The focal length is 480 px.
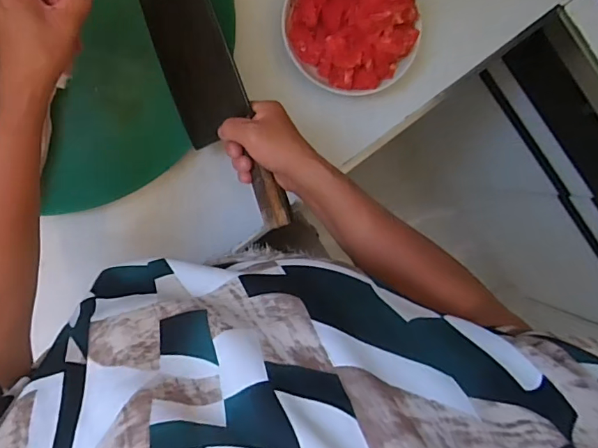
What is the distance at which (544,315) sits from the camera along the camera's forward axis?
146.6 cm

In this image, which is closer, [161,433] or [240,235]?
[161,433]

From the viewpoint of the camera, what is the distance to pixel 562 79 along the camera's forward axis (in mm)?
775

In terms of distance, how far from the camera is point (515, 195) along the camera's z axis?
122.5cm

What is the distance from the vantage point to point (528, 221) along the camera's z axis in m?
1.250

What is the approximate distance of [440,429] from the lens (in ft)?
0.716

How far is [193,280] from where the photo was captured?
1.118 ft

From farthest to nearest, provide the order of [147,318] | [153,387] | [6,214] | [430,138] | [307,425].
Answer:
[430,138] → [6,214] → [147,318] → [153,387] → [307,425]

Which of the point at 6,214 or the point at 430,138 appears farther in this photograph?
the point at 430,138

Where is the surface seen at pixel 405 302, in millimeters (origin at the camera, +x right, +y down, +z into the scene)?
(62, 45, 309)

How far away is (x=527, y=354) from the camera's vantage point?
0.862ft

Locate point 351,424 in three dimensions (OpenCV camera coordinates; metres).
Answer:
(0.020, 0.080, 0.213)

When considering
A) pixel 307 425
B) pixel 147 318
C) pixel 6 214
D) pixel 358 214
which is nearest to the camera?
pixel 307 425

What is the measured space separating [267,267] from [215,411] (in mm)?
128

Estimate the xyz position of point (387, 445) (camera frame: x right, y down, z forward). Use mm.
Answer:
(32, 84, 203)

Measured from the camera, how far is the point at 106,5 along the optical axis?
0.495 meters

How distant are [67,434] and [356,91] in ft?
1.591

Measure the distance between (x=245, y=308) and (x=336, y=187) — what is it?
0.187m

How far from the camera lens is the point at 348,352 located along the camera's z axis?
245 mm

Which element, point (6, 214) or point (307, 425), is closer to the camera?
point (307, 425)

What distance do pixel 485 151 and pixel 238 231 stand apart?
825 millimetres

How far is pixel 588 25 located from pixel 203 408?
732 millimetres

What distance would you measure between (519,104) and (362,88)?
1.565 ft
